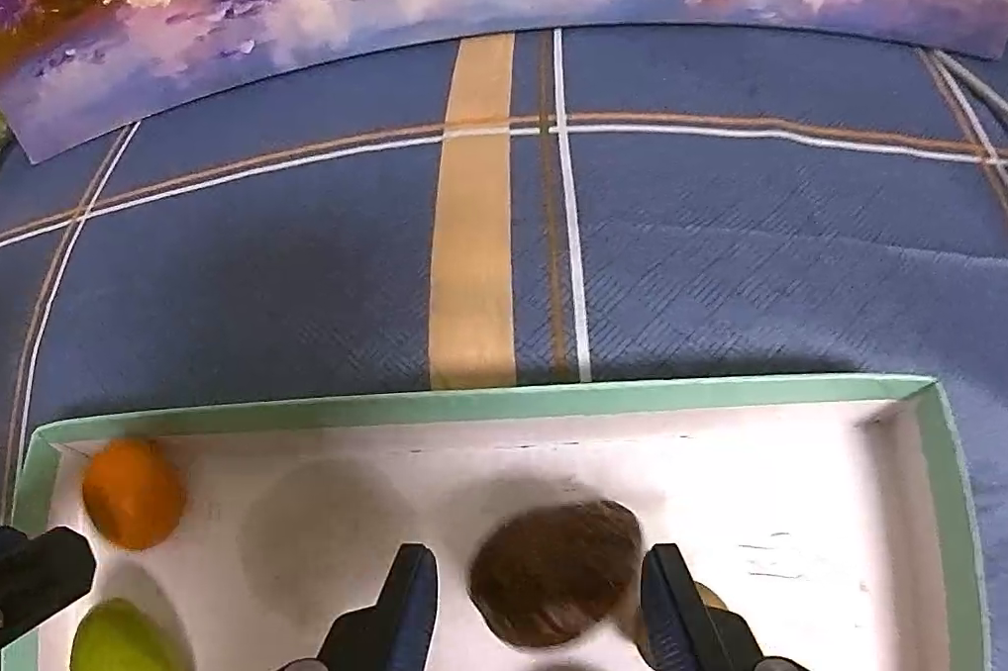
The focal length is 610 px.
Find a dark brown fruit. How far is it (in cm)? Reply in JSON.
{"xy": [550, 571], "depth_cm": 13.4}
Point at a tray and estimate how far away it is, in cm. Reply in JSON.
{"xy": [814, 500], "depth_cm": 16.1}
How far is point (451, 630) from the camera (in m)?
0.159
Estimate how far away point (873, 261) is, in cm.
18.6
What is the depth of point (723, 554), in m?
0.159
